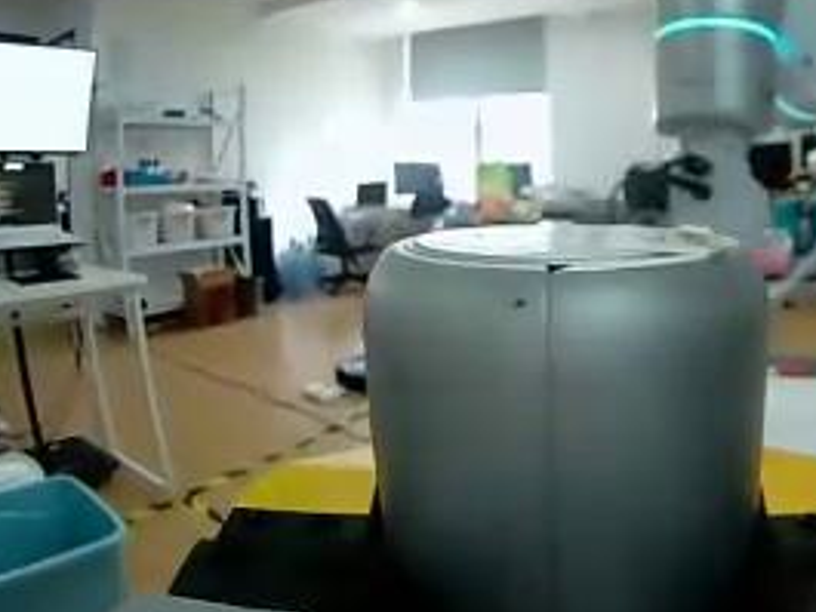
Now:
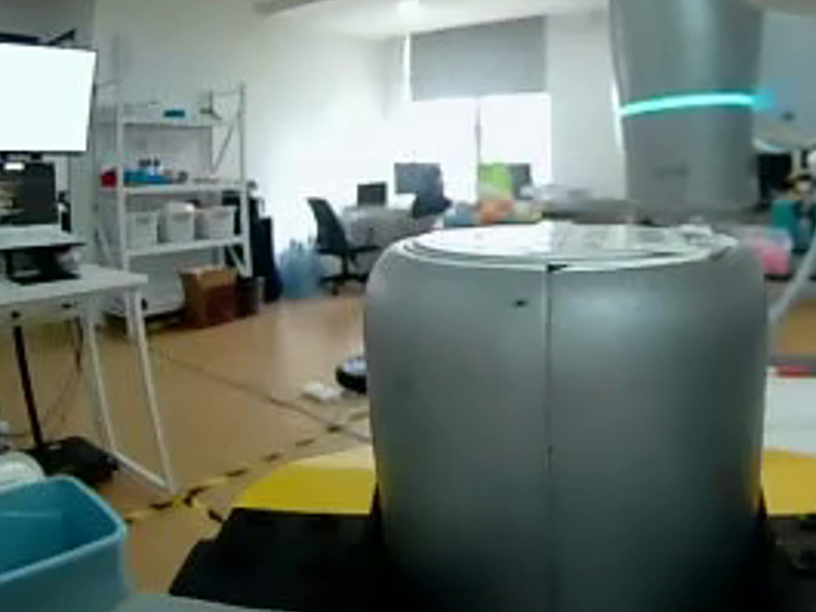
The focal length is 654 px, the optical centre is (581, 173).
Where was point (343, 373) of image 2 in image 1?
[343, 374]
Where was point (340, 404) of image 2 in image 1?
[340, 404]
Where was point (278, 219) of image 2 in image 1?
[278, 219]
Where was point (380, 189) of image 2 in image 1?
[380, 189]
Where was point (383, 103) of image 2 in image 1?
[383, 103]
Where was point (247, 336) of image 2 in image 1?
[247, 337]
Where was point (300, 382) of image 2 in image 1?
[300, 383]
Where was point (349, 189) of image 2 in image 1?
[349, 189]
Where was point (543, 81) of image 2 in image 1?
[543, 81]
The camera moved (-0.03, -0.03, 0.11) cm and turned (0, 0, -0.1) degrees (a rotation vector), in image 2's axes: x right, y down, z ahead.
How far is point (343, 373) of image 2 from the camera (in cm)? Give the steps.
In image 1: (343, 374)
Lens distortion: too large to triangulate
Depth ≈ 180.2 cm
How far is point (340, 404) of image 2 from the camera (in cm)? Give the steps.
In image 1: (340, 404)
Lens distortion: too large to triangulate
Depth ≈ 264.0 cm
